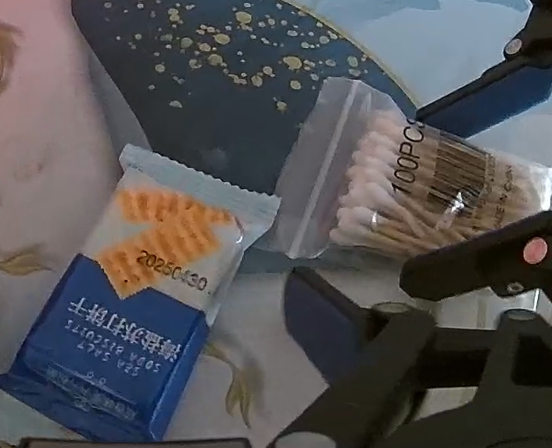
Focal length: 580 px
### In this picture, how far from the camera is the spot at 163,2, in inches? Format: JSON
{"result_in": 8.5}

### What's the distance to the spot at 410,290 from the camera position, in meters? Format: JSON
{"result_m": 0.173}

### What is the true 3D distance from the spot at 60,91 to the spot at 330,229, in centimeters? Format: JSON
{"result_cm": 10.0}

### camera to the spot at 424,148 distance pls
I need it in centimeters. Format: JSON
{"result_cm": 18.3}

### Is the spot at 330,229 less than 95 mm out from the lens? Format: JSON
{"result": false}

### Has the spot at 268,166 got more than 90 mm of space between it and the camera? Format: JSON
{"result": true}

